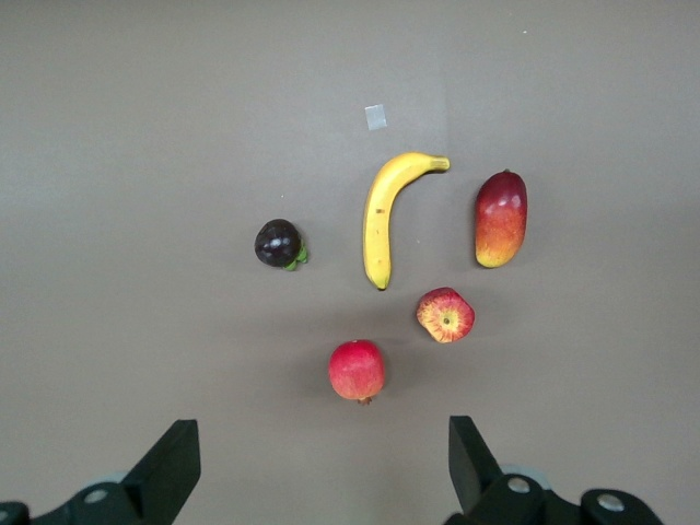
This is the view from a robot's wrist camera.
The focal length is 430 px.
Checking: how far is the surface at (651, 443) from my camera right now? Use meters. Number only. 0.601
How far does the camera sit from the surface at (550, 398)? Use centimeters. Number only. 59.9
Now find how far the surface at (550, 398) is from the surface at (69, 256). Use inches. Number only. 28.2
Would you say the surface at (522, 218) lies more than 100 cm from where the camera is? no
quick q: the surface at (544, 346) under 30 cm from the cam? no
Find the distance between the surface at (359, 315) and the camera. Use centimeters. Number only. 59.6
